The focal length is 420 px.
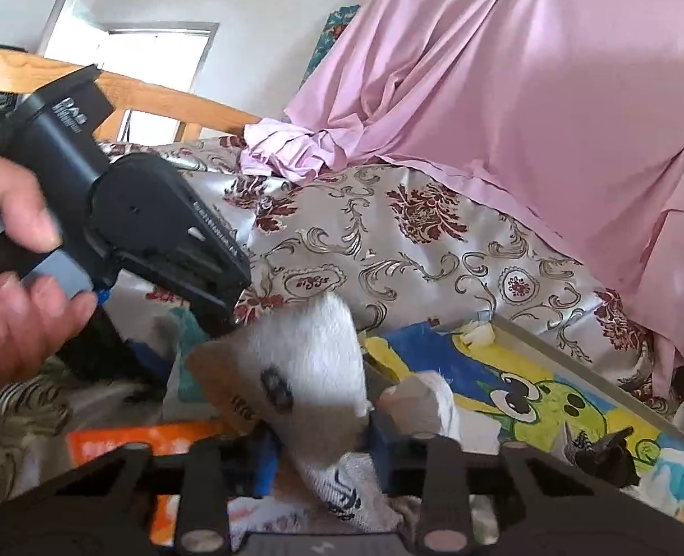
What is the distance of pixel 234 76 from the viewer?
137.0 cm

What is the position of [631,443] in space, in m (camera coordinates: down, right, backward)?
(0.170, 0.320, -0.347)

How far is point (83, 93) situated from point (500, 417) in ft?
1.332

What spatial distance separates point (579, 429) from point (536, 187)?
695 millimetres

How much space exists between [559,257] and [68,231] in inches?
28.09

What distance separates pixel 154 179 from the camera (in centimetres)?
16.0

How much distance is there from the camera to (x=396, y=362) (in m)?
0.352

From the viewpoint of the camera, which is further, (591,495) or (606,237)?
(606,237)

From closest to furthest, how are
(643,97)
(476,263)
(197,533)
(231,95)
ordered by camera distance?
(197,533)
(476,263)
(643,97)
(231,95)

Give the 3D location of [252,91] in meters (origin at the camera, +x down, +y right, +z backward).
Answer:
(-0.660, -0.306, -1.339)

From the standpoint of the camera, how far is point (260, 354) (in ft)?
0.376

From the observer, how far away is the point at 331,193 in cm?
66.8

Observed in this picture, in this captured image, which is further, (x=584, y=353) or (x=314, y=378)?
(x=584, y=353)

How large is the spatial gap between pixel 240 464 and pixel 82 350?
15.2 centimetres

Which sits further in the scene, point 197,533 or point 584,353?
point 584,353

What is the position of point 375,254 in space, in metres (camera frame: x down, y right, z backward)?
(-0.032, 0.045, -0.570)

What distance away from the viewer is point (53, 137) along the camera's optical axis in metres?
0.133

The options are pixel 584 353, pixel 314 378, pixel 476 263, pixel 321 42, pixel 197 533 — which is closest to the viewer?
pixel 197 533

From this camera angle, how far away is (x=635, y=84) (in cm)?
80.9

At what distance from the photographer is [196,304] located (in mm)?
202

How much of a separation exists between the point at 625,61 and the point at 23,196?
4.147 ft

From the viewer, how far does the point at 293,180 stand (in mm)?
766

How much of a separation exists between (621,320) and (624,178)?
1.583 feet
